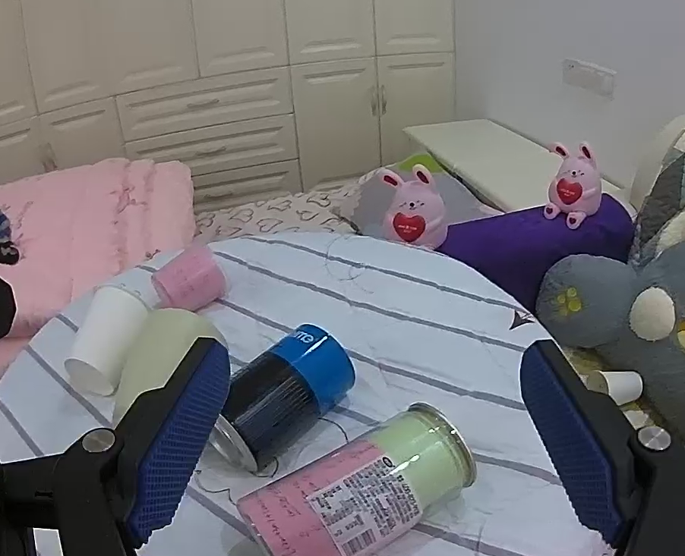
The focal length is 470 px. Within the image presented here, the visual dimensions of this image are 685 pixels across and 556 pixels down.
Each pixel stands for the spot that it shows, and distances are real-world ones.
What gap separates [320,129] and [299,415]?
1.906m

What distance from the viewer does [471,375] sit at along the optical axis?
37.7 cm

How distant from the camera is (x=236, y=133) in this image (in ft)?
6.489

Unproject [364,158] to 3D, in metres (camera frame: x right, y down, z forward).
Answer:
(0.104, -0.566, 2.182)

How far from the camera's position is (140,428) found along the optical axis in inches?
3.28

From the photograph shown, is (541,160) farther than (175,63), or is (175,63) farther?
(175,63)

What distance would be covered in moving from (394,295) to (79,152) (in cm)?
192.3

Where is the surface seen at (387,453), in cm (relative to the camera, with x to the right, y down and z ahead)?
(2.4, 10.0, 25.4)

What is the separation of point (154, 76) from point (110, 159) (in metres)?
0.485

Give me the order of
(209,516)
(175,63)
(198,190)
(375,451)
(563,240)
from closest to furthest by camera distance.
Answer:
(375,451), (209,516), (563,240), (175,63), (198,190)

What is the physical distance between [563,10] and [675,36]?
18.60 inches

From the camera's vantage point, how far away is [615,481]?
0.066 metres

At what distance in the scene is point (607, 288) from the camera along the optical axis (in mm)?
741

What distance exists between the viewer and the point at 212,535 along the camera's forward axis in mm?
271

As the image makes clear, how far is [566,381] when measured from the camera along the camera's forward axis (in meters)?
0.094

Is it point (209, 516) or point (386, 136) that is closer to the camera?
point (209, 516)

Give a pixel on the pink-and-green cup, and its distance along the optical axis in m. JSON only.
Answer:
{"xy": [355, 495], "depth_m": 0.235}

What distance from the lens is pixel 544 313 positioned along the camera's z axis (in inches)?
32.92
